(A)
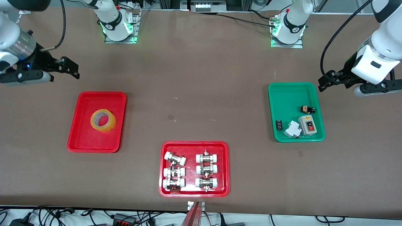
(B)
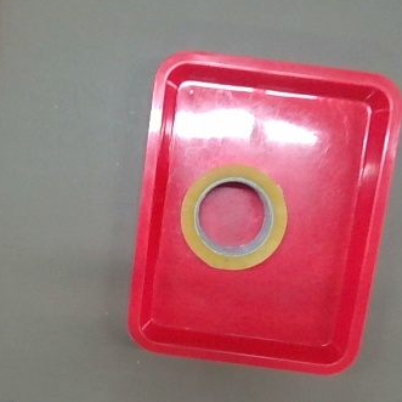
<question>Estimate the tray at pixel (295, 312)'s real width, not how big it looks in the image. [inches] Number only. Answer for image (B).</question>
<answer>10.4</answer>
